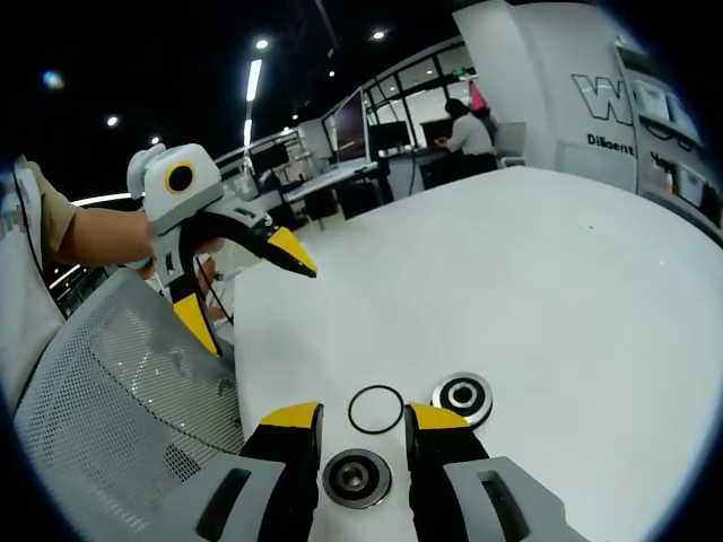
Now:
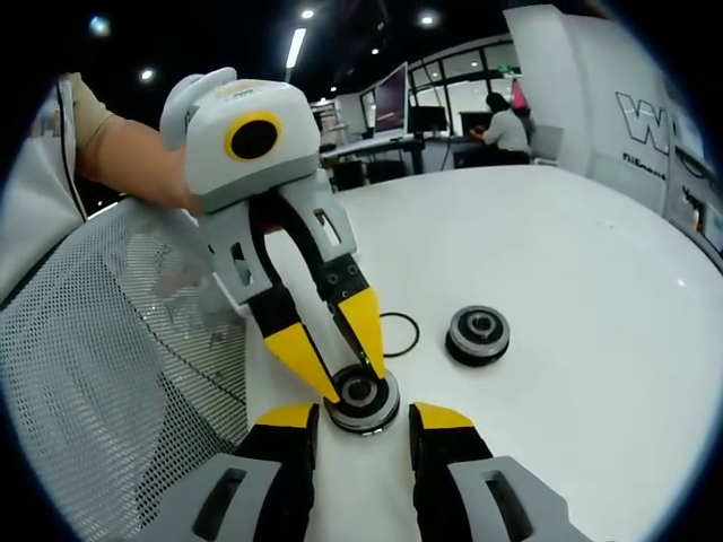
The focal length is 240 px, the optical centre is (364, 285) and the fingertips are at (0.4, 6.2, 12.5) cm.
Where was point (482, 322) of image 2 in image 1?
[463, 393]
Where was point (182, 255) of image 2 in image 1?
[163, 330]
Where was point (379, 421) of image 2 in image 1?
[372, 501]
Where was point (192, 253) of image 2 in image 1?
[172, 331]
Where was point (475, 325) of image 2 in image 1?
[456, 399]
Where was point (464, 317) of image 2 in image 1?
[445, 391]
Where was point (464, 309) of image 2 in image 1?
[444, 381]
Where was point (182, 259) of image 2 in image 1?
[163, 333]
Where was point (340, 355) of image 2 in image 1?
[331, 438]
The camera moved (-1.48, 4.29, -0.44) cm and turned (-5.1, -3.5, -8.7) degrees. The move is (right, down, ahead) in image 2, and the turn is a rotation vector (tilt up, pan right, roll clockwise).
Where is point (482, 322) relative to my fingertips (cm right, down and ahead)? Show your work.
In image 1: (463, 393)
Lens distortion: too large to triangulate
Depth by eye ~ 14.5 cm
Right of the camera ~ 7.9 cm
Down from the camera ~ 2.5 cm
Offset = (right, down, depth) - fingertips = (7.9, 2.5, 14.5) - (0.4, 6.2, 12.5) = (7.5, -3.7, 2.0) cm
If I closed now, would that point be between the fingertips? no
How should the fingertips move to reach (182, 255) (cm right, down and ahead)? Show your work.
In image 1: (163, 330)
Lens distortion: too large to triangulate
Depth by eye ~ 20.2 cm
Right of the camera ~ -19.6 cm
Down from the camera ~ -3.2 cm
Offset = (right, down, depth) - fingertips = (-19.6, -3.2, 20.2) - (0.4, 6.2, 12.5) = (-20.0, -9.4, 7.7) cm
If I closed now, would that point be between the fingertips? no
